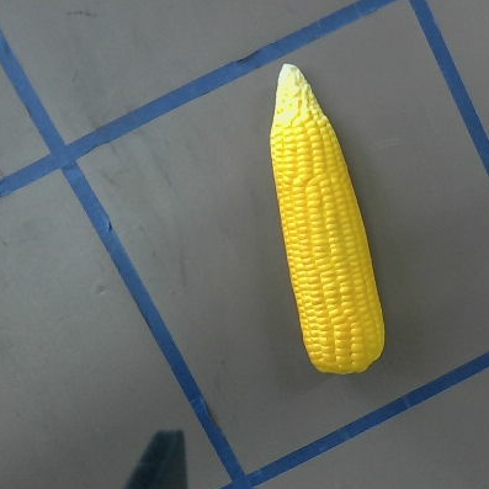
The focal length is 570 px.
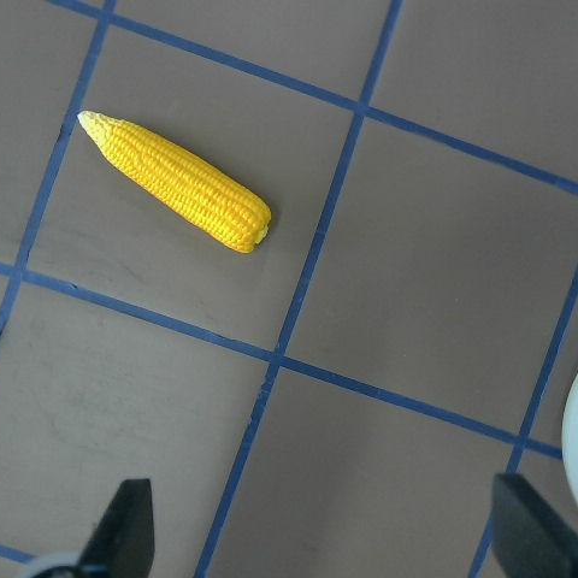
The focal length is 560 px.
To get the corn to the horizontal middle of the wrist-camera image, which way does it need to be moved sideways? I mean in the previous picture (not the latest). Left
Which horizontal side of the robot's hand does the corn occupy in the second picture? Left
